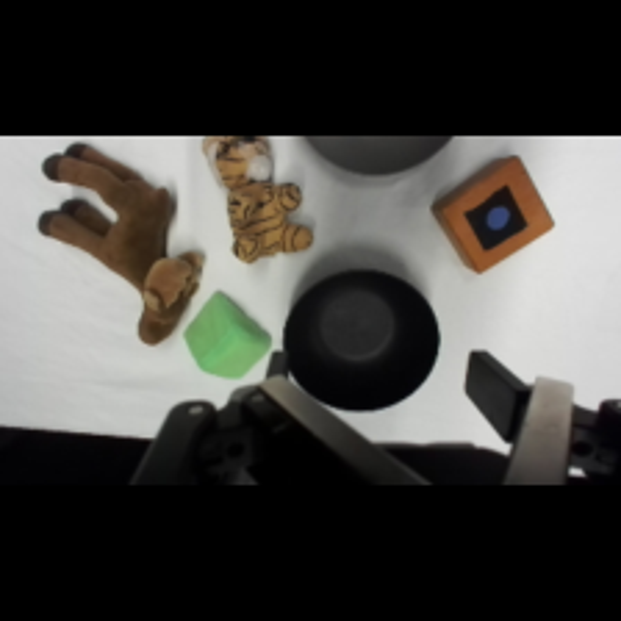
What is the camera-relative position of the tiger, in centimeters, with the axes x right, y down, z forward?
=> (-5.4, -11.8, 34.6)
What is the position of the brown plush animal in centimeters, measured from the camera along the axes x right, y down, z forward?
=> (-21.1, -9.4, 36.5)
